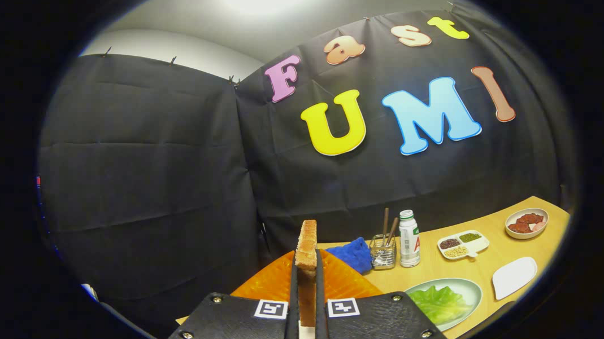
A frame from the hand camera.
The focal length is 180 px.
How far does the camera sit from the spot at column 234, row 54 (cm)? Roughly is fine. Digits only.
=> 151
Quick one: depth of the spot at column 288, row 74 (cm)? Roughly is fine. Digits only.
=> 94
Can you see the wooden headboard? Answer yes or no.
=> No.
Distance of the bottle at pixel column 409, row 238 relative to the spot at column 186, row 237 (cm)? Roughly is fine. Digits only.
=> 87
